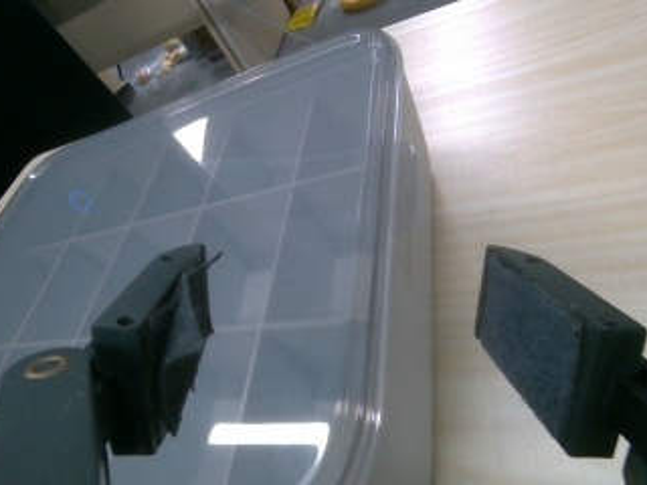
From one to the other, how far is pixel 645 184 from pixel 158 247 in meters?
0.259

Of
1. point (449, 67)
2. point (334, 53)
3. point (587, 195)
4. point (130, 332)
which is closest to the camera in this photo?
point (130, 332)

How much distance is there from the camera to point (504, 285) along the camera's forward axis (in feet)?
0.303

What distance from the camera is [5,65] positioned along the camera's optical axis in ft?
3.749

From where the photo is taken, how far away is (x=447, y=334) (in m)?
0.211

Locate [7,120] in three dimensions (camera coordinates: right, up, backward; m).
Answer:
(-0.873, 0.338, -1.163)

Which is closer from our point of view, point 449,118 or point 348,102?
point 348,102

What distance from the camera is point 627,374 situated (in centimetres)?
7.1

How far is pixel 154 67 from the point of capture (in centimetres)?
243.2

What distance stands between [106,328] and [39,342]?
0.813 feet

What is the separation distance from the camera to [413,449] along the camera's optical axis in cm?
16.0

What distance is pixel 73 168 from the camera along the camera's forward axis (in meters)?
0.350

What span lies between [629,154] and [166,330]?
237 mm

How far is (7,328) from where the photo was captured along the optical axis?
0.277m

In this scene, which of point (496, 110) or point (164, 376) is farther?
point (496, 110)

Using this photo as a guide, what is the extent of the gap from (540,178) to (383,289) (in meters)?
0.139

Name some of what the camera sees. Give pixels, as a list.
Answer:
- box (213,247)

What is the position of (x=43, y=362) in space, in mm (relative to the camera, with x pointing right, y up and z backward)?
(-42, -18, -64)
